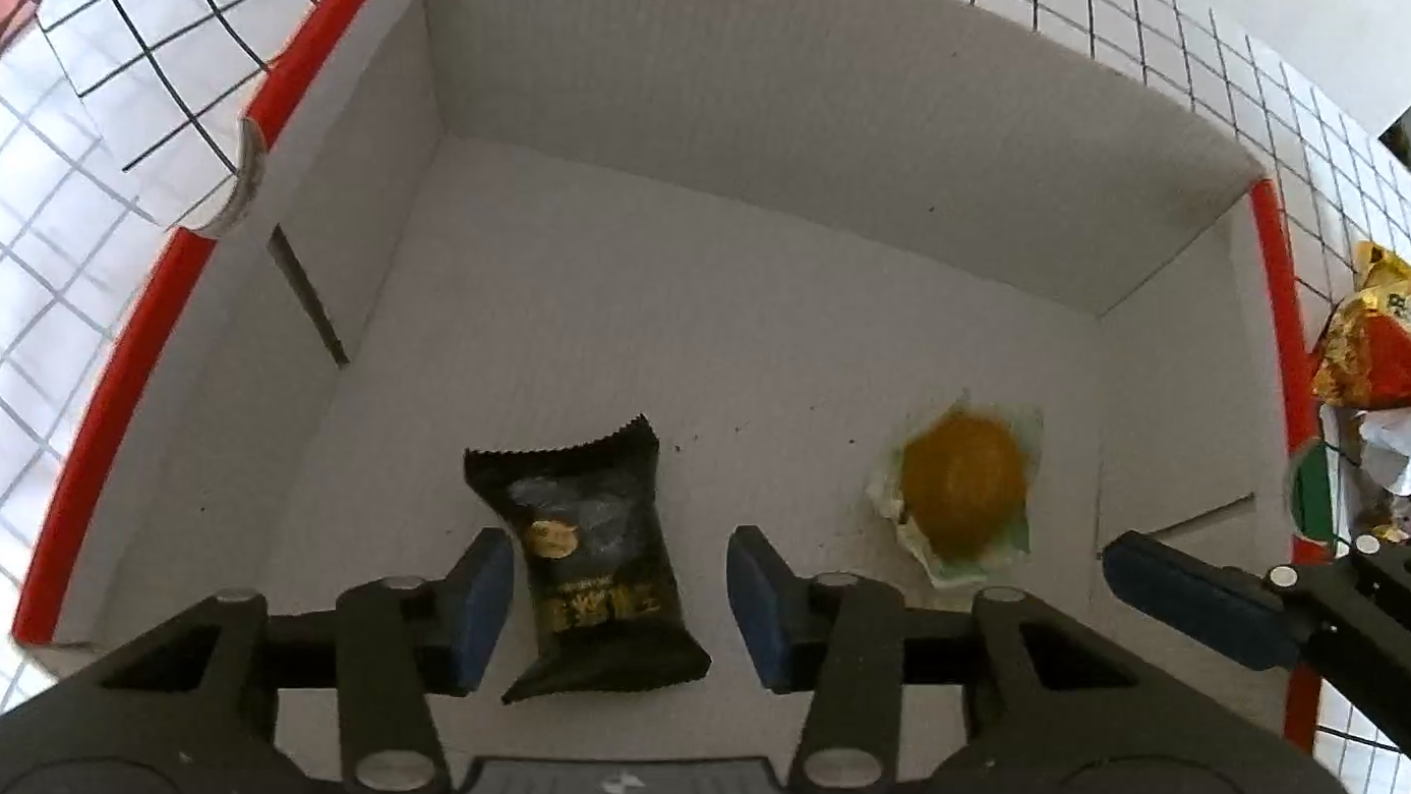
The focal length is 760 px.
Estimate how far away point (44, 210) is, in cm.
24.0
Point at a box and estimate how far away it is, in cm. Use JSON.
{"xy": [728, 23], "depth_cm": 20.3}
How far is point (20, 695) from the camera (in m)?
0.18
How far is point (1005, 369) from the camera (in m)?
0.25
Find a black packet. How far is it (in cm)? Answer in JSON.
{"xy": [593, 561], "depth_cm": 18.6}
